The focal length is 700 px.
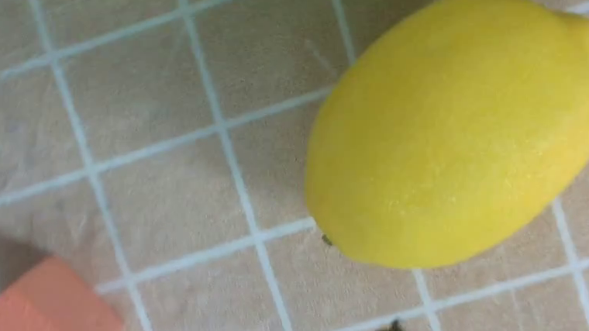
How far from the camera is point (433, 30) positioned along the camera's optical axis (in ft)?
0.594

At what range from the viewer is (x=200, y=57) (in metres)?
0.236

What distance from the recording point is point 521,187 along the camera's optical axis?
0.574 feet

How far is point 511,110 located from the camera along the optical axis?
0.171 m

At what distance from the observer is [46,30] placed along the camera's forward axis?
0.783 ft

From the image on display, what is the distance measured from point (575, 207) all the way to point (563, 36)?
0.070m

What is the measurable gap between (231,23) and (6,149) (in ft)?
0.294

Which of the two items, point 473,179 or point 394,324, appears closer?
point 473,179

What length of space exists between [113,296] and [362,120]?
0.386 feet

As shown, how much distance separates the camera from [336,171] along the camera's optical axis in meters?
0.185

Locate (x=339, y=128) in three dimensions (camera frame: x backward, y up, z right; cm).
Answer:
(-18.5, 1.0, 1.2)

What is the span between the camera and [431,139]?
6.77 inches

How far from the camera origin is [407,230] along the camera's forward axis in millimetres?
179

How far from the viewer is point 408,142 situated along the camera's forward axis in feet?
0.570

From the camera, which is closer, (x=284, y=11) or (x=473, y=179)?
(x=473, y=179)

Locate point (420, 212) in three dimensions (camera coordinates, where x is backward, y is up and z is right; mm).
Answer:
(-176, -12, 31)

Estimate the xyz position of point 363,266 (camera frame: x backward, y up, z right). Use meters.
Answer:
(-0.236, -0.034, 0.023)

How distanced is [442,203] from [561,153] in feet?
0.102

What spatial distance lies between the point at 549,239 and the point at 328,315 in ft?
0.250

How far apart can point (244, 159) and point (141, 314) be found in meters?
0.066
